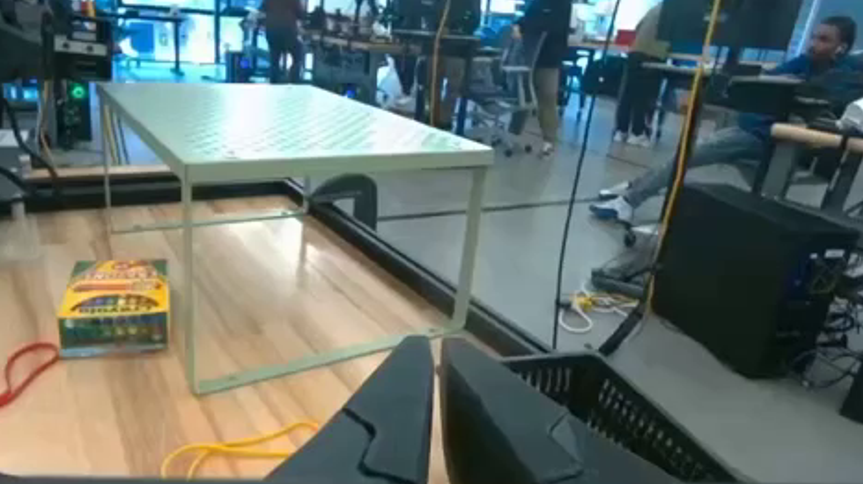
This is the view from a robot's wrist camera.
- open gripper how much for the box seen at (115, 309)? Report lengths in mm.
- approximately 73 millimeters
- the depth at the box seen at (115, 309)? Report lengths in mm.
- approximately 428 millimeters
